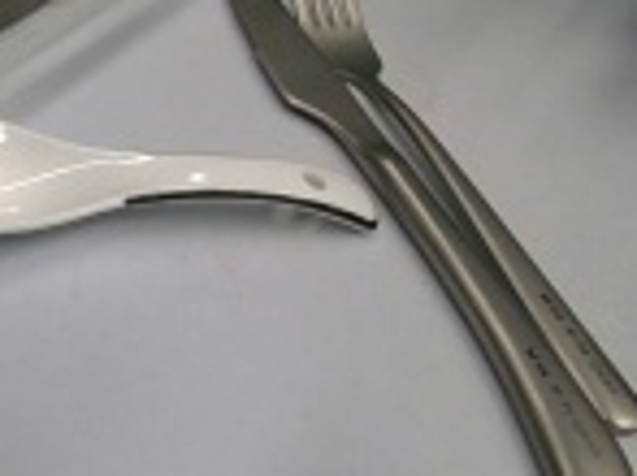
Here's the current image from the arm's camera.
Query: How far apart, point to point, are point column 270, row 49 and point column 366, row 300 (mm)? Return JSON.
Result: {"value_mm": 99}
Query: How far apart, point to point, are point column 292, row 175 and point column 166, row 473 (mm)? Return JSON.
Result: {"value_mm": 89}
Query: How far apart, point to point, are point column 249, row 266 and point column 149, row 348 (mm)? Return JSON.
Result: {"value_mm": 38}
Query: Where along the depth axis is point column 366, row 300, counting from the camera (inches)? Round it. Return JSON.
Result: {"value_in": 9}
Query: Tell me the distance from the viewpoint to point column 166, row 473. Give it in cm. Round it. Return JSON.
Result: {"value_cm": 18}
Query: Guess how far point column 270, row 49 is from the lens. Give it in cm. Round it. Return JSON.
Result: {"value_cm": 30}
